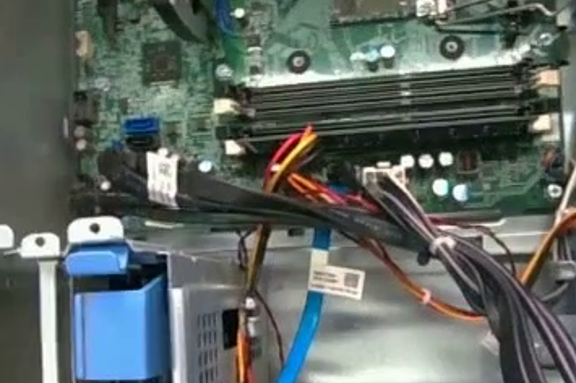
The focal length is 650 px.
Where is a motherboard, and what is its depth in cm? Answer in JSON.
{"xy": [380, 12], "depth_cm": 31.6}
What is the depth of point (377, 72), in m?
0.32
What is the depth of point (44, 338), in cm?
19.5
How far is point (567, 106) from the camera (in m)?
0.31
